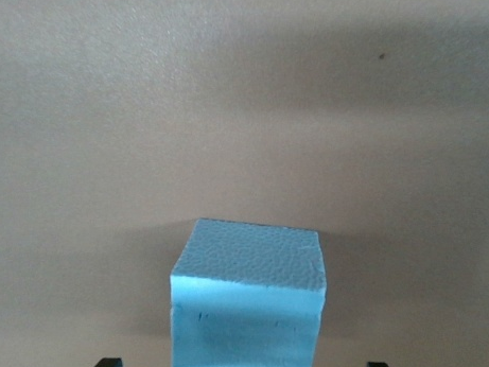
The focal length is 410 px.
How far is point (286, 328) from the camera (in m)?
0.151
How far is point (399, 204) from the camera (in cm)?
19.2
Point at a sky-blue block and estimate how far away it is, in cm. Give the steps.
Pixel: (247, 281)
Edges: (172, 308), (320, 323)
Apparent span = √((320 − 172)² + (323 − 308)²) = 149 px
Actual span ≈ 5.4 cm
Depth = focal length × actual span ÷ apparent span = 410 × 5.4 ÷ 149 = 14.9 cm
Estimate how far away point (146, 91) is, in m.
0.176
